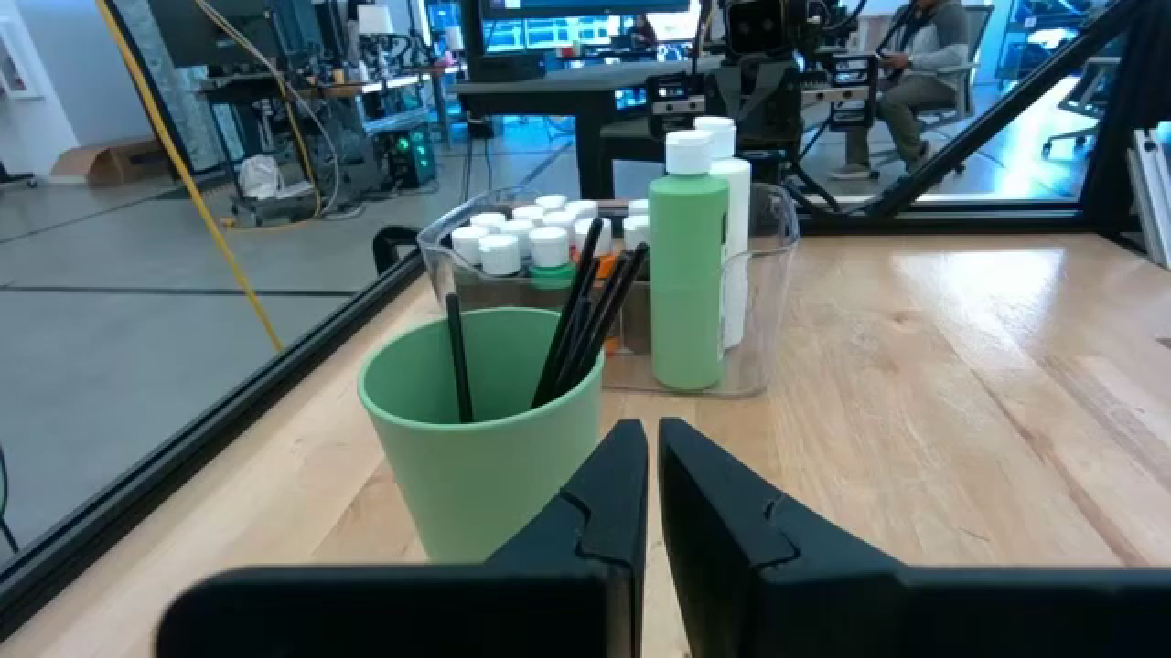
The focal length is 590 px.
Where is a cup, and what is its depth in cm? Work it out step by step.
Position in the image: (482, 472)
Edges: (394, 467), (601, 379)
Size in the image = sqrt((601 - 394)^2 + (467 - 379)^2) = 225 px
Real size ≈ 7.5 cm
Depth = focal length * real size / size in the image = 590 * 7.5 / 225 = 19.7 cm
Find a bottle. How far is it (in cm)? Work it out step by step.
Position in the image: (688, 192)
Edges: (688, 130), (688, 390)
Size in the image = 390 - 130 = 260 px
Real size ≈ 16.4 cm
Depth = focal length * real size / size in the image = 590 * 16.4 / 260 = 37.2 cm
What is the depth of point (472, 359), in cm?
24.9
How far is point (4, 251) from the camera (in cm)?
380.2
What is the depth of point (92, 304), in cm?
289.6
